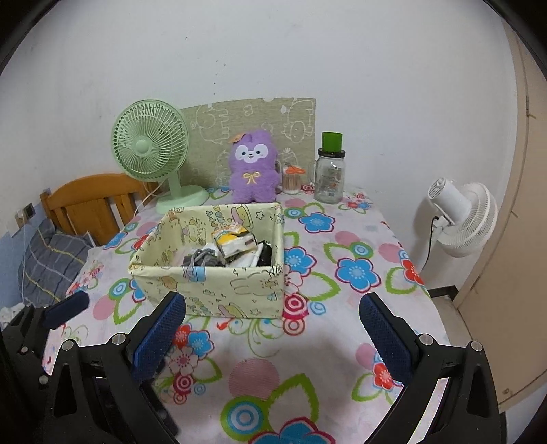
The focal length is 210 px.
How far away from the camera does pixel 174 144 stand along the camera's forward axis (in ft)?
1.400

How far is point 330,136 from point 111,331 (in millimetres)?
611

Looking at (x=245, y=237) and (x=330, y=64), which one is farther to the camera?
(x=330, y=64)

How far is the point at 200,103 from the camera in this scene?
54.3 cm

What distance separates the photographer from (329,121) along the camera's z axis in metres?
0.567

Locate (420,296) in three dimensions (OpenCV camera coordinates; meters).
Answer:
(0.247, 0.104, 0.275)

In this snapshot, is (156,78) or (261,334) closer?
(261,334)

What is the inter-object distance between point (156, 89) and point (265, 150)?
44.8 cm

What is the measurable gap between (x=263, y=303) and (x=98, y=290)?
0.347 metres

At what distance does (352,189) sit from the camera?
0.633 meters

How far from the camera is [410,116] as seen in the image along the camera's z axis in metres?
0.515

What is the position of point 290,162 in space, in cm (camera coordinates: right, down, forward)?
(6.1, -22.9, 65.0)

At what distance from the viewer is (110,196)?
27.12 inches

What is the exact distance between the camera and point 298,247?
1.325ft

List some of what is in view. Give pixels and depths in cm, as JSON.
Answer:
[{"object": "cloth box", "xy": [219, 290], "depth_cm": 23.4}]

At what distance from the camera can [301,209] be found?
0.532 metres

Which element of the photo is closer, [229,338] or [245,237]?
[229,338]

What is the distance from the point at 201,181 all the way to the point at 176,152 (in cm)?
25.1
